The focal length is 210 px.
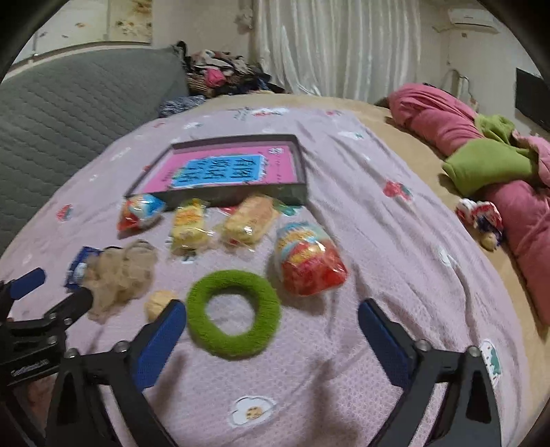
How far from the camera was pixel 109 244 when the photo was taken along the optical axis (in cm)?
24.4

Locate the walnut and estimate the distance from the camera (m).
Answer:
[158,302], 0.153 m

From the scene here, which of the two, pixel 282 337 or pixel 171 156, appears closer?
pixel 282 337

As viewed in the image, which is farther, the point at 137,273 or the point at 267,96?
the point at 267,96

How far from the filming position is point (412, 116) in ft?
2.016

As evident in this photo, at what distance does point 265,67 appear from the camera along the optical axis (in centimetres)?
184.0

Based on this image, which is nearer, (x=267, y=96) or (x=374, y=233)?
(x=374, y=233)

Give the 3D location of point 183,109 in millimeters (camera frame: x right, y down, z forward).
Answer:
(-563, -819, 1044)

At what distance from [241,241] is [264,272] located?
0.043 meters

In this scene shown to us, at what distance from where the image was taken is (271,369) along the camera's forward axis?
0.137 metres

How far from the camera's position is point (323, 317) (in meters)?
0.168

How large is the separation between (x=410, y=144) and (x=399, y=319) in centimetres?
67.4

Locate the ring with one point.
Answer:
(234,313)

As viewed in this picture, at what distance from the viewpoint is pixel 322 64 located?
5.886 ft

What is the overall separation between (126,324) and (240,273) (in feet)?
0.421

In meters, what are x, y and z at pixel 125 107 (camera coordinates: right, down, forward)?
(-0.763, -0.687, 0.729)

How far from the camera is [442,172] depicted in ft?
1.391

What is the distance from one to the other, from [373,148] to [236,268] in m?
0.475

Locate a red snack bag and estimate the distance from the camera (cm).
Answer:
(309, 259), 15.9 cm

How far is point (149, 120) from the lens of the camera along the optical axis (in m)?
0.933
